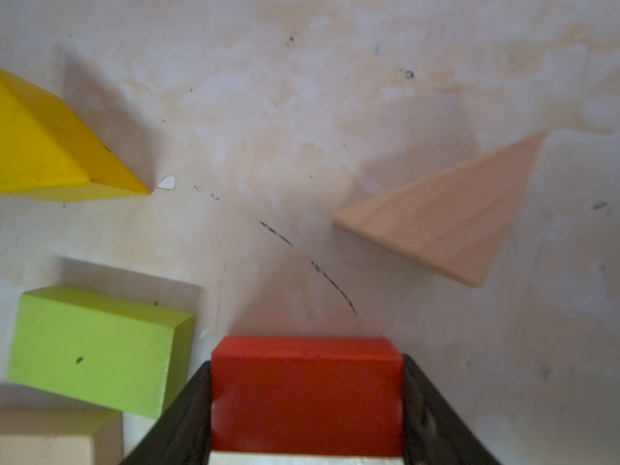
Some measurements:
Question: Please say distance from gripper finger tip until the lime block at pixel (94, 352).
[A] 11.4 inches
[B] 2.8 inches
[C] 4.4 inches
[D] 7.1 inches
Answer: B

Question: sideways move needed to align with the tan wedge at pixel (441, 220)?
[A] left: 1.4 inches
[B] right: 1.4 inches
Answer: B

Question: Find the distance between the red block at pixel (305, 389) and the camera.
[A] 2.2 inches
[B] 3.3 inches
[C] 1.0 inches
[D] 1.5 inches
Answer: B

